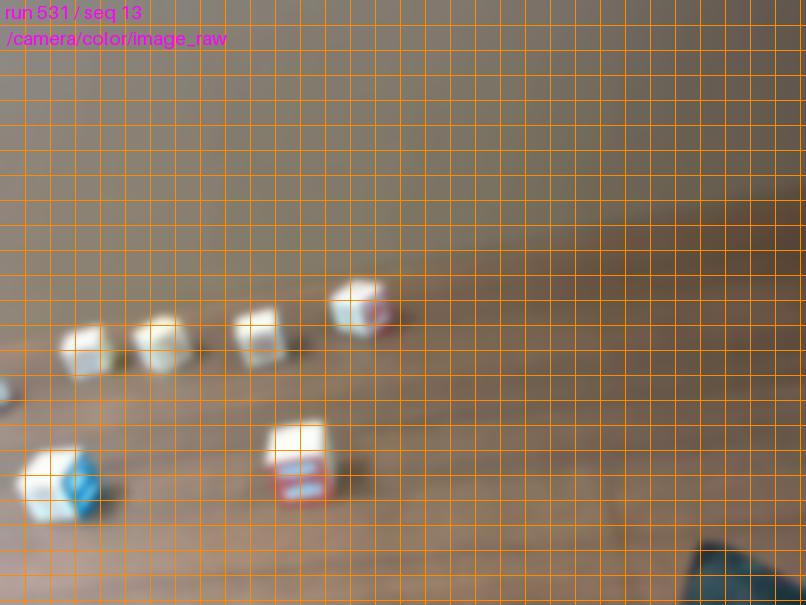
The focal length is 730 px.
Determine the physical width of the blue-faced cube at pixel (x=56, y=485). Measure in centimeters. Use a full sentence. A gripper closing on the blue-faced cube at pixel (x=56, y=485) needs an opening of about 4.5 cm.
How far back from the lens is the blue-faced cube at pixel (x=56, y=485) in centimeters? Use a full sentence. From the viewpoint of this photo, the blue-faced cube at pixel (x=56, y=485) is 40.7 cm away.
